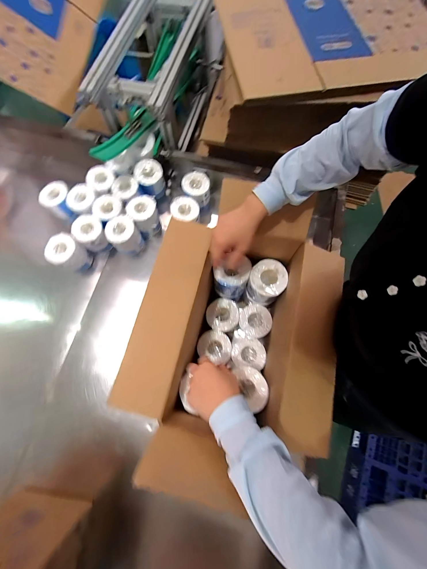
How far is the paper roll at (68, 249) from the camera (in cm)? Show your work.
Edges: (45, 245), (93, 259)
Real span ≈ 16.6 cm
Span in pixels = √((93 - 45)² + (259 - 245)²) = 50 px
Focal length ≈ 230 px
Depth = focal length × real span / span in pixels = 230 × 16.6 / 50 = 76.4 cm
